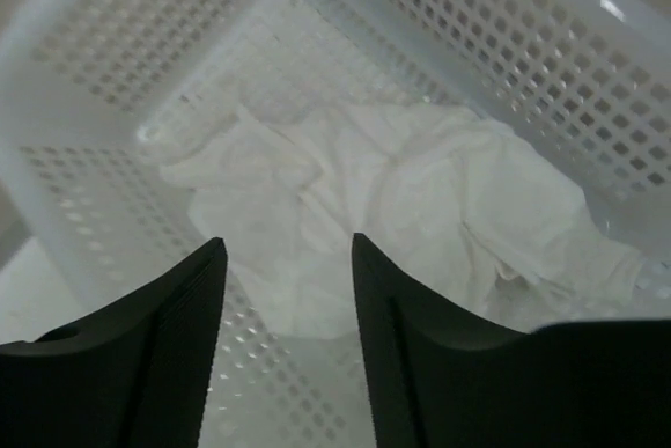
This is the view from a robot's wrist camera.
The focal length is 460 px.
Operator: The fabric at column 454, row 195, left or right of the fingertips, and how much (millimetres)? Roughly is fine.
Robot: 97 to the right
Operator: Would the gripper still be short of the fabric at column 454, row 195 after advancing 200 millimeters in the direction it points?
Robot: nope
